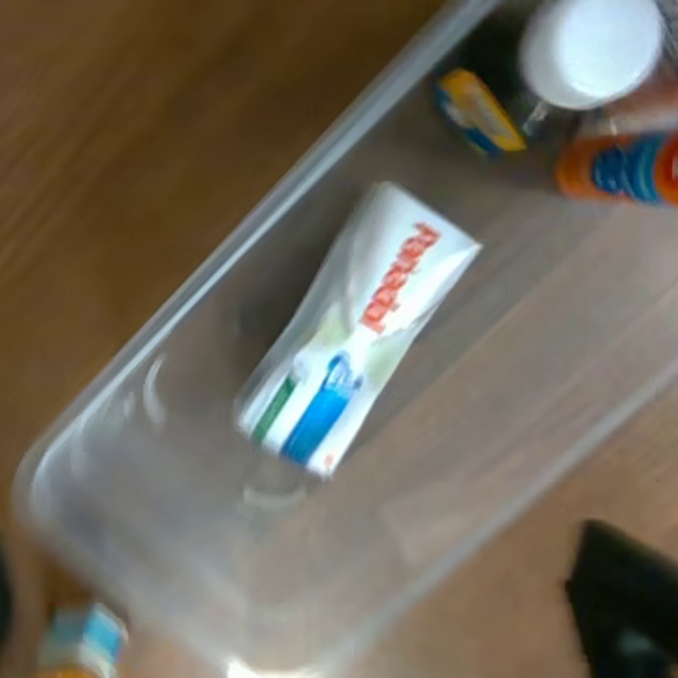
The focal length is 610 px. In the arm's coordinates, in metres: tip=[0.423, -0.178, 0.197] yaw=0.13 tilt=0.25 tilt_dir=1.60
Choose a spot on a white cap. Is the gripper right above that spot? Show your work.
White cap: at (592, 38)
Where the gripper would land: (284, 328)
Gap right in the picture ≈ 0.079 m
Gap up in the picture ≈ 0.099 m
Picture right, in the arm's axes = (cos(yaw), sin(yaw)) = (cos(0.13), sin(0.13)) = (0.992, 0.130)
Picture up, in the arm's axes = (-sin(yaw), cos(yaw)) = (-0.130, 0.992)
Move = gap right · picture right + gap up · picture up = 0.079 · (0.992, 0.130) + 0.099 · (-0.130, 0.992) = (0.065, 0.108) m
Goal = tip + move = (0.423, -0.178) + (0.065, 0.108) = (0.488, -0.070) m
Distance to move = √(0.065² + 0.108²) = 0.126 m
Lined up (within 0.02 m)? 0.126 ≥ 0.02, so no
